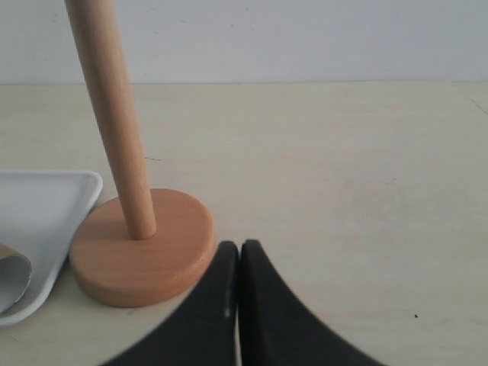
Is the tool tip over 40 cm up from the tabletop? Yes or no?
No.
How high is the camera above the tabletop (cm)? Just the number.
25.8
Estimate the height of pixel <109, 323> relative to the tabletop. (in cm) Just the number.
0.0
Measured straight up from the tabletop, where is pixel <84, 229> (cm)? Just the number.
2.1
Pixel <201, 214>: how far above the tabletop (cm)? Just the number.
2.2
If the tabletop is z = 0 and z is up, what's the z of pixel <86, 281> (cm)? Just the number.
1.7
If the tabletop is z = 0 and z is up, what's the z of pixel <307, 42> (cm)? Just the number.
6.9
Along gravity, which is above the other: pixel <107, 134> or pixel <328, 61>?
pixel <107, 134>
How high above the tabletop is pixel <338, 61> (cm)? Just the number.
3.6
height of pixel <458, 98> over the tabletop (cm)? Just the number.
0.0
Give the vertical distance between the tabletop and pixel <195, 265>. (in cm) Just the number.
2.0
